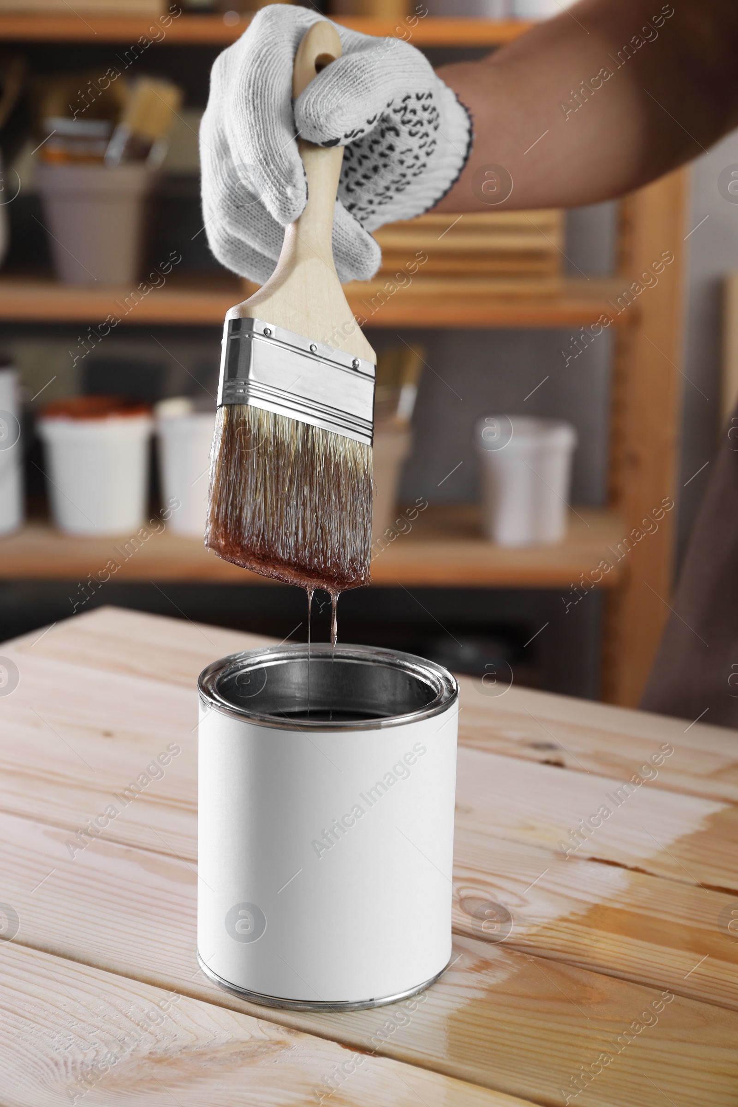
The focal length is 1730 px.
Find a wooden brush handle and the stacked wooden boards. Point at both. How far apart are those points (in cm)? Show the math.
Wooden brush handle: pixel (310, 233), depth ≈ 72.5 cm
Stacked wooden boards: pixel (470, 255), depth ≈ 168.5 cm
Gap across the image ≈ 20.0 cm
Depth gap = 168.5 - 72.5 = 96.0 cm
Straight-line distance = sqrt(gap across the image^2 + depth gap^2) = sqrt(20.0^2 + 96.0^2) = 98.1 cm
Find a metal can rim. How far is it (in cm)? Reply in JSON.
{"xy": [321, 651], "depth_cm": 73.2}
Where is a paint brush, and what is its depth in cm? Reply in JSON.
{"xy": [298, 397], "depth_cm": 69.5}
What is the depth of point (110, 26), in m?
1.65
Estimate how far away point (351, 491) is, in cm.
71.4
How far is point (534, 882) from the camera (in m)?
0.77
